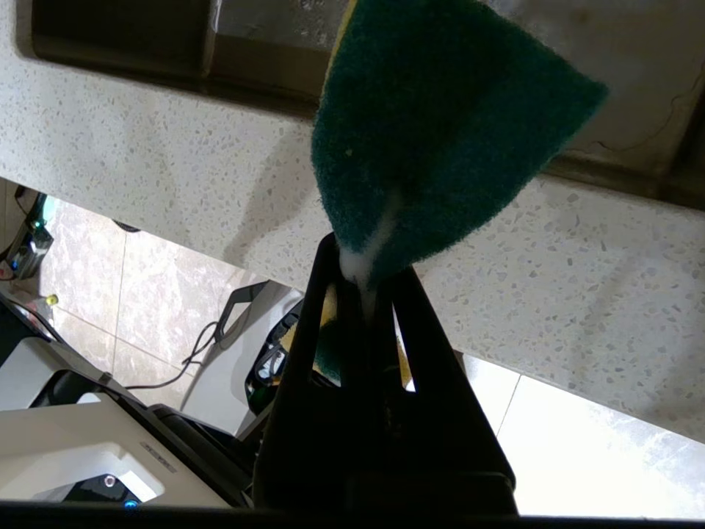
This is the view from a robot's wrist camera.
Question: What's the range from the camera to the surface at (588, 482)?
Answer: Maybe 1069 mm.

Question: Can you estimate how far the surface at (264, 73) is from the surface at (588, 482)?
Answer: ~1076 mm

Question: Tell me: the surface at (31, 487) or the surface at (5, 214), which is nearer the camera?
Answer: Pretty sure it's the surface at (31, 487).

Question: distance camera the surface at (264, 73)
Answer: Estimated at 490 mm.

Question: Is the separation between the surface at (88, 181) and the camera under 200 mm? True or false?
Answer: False

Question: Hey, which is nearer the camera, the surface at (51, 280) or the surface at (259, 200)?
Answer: The surface at (259, 200) is in front.

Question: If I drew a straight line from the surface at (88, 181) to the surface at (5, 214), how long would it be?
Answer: Roughly 1683 mm.

